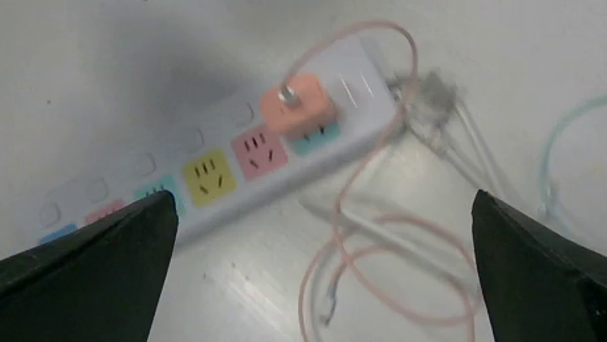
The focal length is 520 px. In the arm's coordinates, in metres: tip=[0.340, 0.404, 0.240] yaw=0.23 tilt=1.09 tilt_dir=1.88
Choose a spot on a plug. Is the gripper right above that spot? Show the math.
Plug: at (287, 119)
Spot straight below the gripper: (385, 232)
Gap right in the image ≈ -0.054 m
Gap up in the image ≈ 0.067 m
Image right, in the arm's axes = (cos(yaw), sin(yaw)) = (cos(0.23), sin(0.23)) = (0.974, 0.228)
Image up, in the arm's axes = (-sin(yaw), cos(yaw)) = (-0.228, 0.974)
Move = gap right × image right + gap up × image up = -0.054 × (0.974, 0.228) + 0.067 × (-0.228, 0.974) = (-0.068, 0.053) m
New position = tip + move = (0.340, 0.404) + (-0.068, 0.053) = (0.272, 0.457) m
Distance to move = √((-0.068)² + 0.053²) = 0.086 m
Lined up (within 0.02 m)? 0.086 ≥ 0.02, so no
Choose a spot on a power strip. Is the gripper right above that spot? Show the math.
Power strip: at (222, 165)
Spot straight below the gripper: (385, 232)
Gap right in the image ≈ -0.112 m
Gap up in the image ≈ 0.047 m
Image right, in the arm's axes = (cos(yaw), sin(yaw)) = (cos(0.23), sin(0.23)) = (0.974, 0.228)
Image up, in the arm's axes = (-sin(yaw), cos(yaw)) = (-0.228, 0.974)
Move = gap right × image right + gap up × image up = -0.112 × (0.974, 0.228) + 0.047 × (-0.228, 0.974) = (-0.120, 0.020) m
New position = tip + move = (0.340, 0.404) + (-0.120, 0.020) = (0.220, 0.424) m
Distance to move = √((-0.120)² + 0.020²) = 0.122 m
Lined up (within 0.02 m)? 0.122 ≥ 0.02, so no
